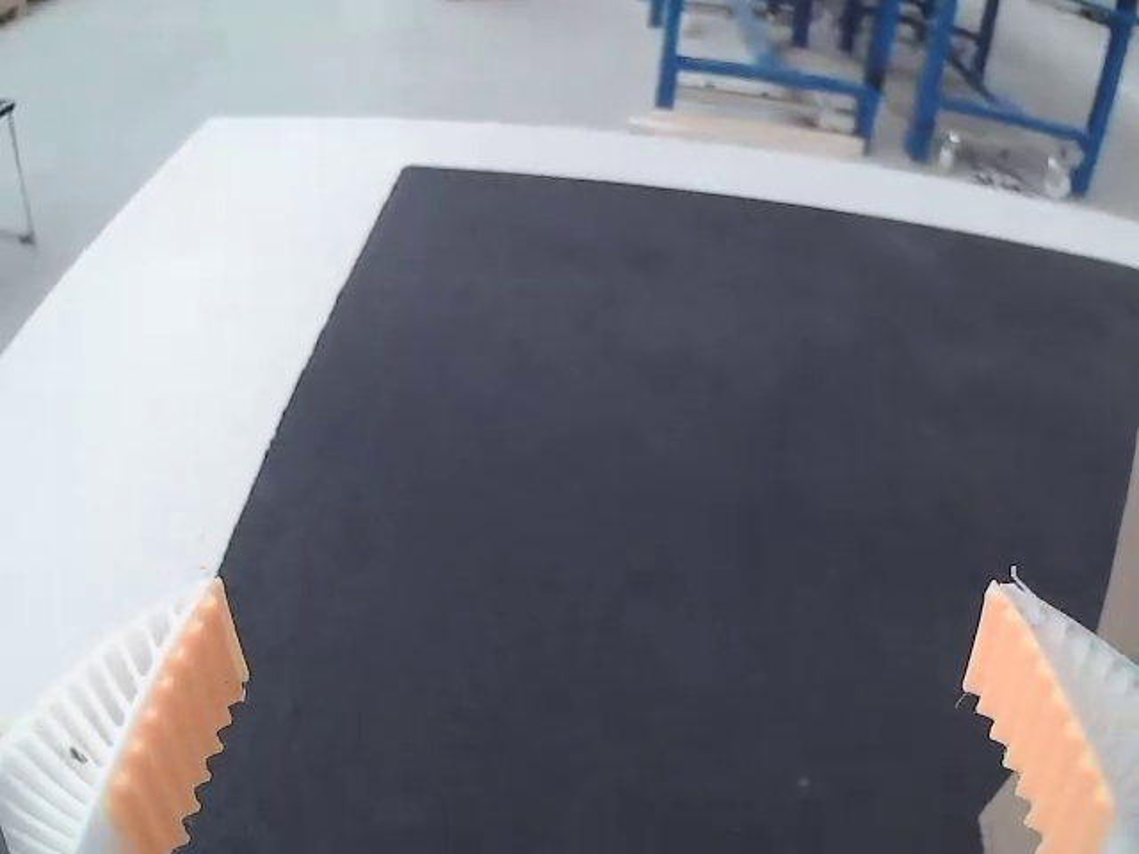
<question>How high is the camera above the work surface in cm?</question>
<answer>Approx. 36.3 centimeters</answer>
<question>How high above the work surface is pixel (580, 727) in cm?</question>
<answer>Approx. 0.0 centimeters</answer>
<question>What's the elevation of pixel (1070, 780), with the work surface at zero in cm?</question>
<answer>Approx. 28.0 centimeters</answer>
